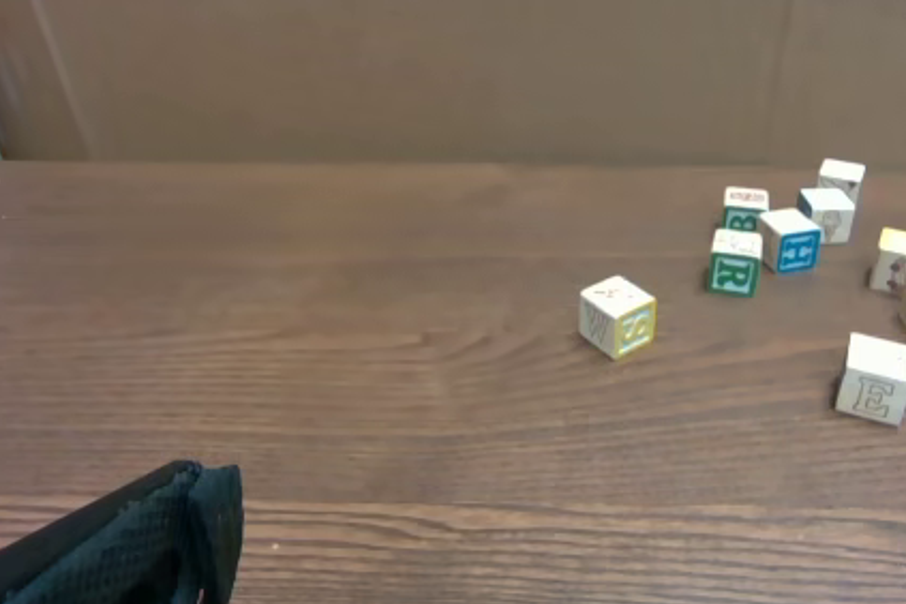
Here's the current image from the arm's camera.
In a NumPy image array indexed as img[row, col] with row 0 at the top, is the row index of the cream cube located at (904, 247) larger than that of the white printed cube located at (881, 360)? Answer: no
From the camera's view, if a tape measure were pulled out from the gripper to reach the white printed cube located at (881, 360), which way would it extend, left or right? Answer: right
